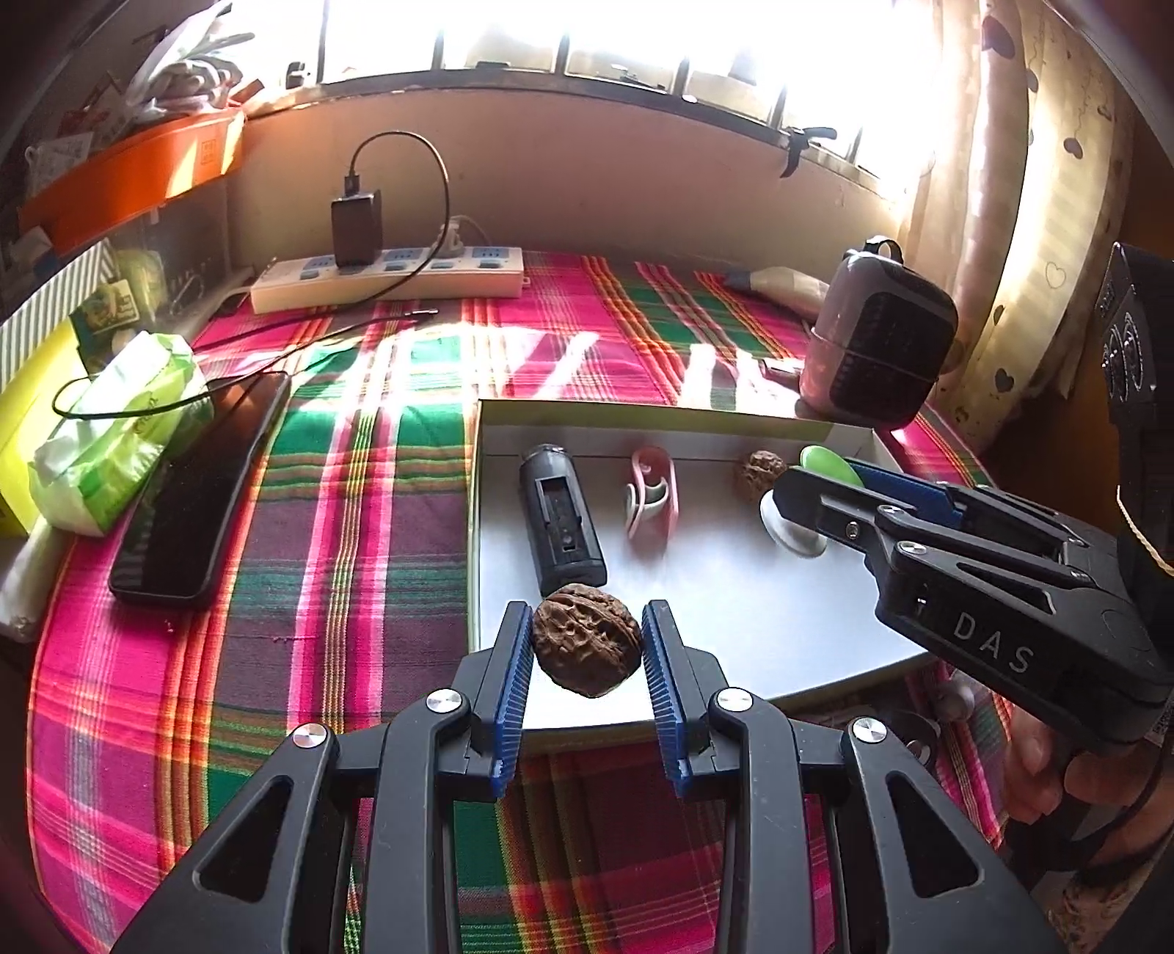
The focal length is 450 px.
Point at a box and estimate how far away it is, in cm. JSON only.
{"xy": [792, 627], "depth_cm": 18.3}
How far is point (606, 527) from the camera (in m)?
0.20
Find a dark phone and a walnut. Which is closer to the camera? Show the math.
Dark phone: pixel (221, 452), depth: about 18.4 cm
Walnut: pixel (588, 641), depth: about 10.3 cm
Comparison: 10.3 < 18.4
Closer: walnut
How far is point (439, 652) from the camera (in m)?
0.15
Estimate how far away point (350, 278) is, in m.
0.31
